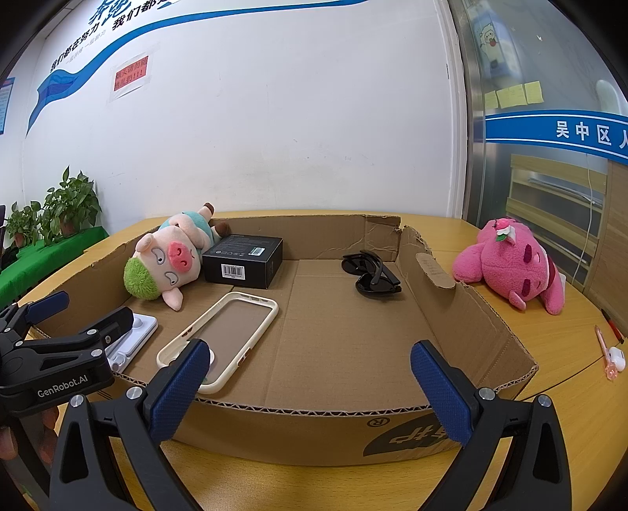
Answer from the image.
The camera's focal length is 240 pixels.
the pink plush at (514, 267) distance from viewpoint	26 cm
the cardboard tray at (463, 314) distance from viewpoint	18 cm
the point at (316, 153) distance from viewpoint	76 cm
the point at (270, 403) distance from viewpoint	17 cm
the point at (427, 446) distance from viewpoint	11 cm
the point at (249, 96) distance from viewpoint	67 cm
